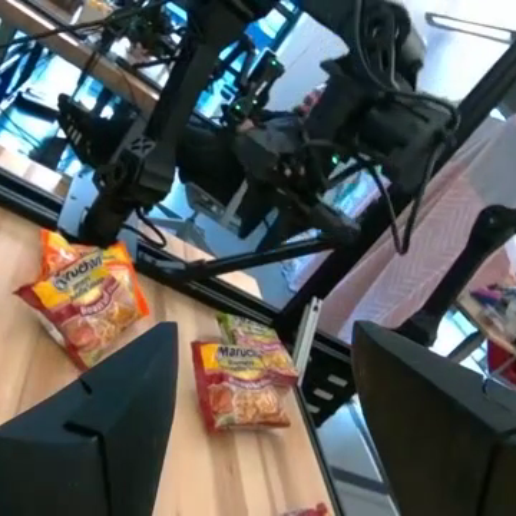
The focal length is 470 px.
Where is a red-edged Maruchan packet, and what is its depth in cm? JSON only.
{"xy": [238, 392], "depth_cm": 57.8}
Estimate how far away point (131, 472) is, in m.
0.070
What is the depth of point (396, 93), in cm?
44.4
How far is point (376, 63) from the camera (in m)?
0.445
